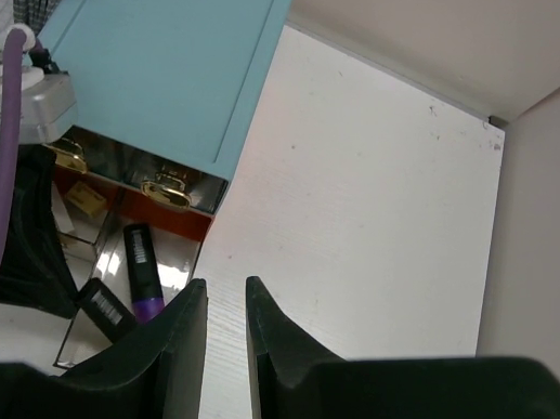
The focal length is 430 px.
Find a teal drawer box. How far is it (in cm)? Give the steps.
Pixel: (166, 50)
Opposite edges: (58, 7), (266, 76)
Apparent span = √((266 − 58)² + (76 − 7)²) = 219 px
Actual span ≈ 16.0 cm
Distance = focal length × actual span / apparent span = 430 × 16.0 / 219 = 31.4 cm
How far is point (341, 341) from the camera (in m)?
0.426
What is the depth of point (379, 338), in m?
0.437
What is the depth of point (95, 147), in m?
0.303
